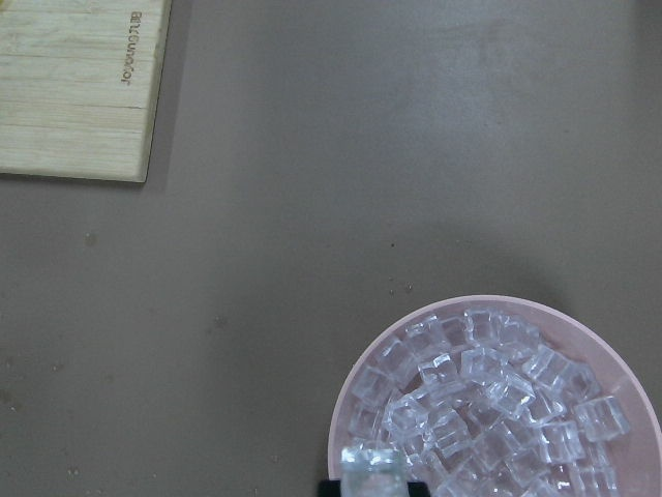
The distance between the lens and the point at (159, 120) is 44.4 cm.
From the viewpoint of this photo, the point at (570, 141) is 40.3 cm away.
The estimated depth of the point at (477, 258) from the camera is 40.0 cm.
